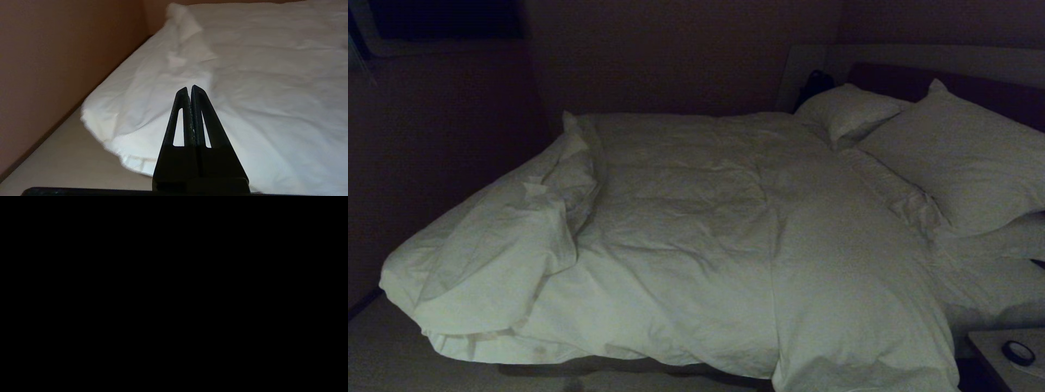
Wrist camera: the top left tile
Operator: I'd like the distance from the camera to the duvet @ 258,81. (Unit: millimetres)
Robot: 759 millimetres.
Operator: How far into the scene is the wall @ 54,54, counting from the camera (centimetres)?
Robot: 145.4 centimetres.
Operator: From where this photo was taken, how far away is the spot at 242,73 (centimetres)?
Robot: 82.3 centimetres.
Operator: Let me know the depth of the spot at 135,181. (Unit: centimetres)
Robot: 110.9 centimetres.
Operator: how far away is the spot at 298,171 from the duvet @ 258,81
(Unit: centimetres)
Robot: 37.5 centimetres.
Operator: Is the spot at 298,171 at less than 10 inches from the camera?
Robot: No.
